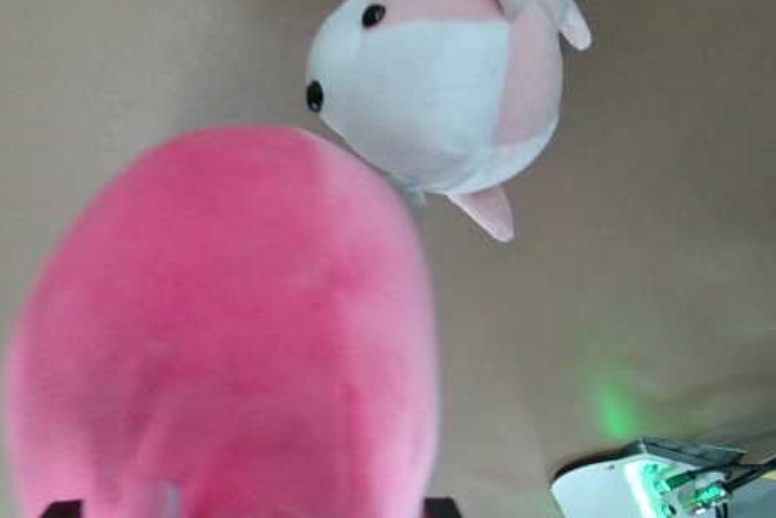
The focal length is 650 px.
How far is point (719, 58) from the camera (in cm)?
42.0
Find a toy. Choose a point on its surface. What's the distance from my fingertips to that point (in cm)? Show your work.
Where the fingertips would meet: pixel (253, 515), depth ≈ 16.4 cm
Toy: pixel (234, 377), depth ≈ 17.9 cm
Forward = object depth − fingertip depth = 17.9 − 16.4 = 1.5 cm
Right of the fingertips ≈ -0.6 cm
Down from the fingertips ≈ -3.3 cm
Straight-line distance = √(forward² + right² + down²) = √(1.5² + (-0.6)² + (-3.3)²) = 3.7 cm
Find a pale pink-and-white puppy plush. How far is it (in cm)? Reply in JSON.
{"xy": [454, 59], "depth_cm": 24.4}
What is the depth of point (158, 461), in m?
0.17
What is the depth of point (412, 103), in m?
0.25
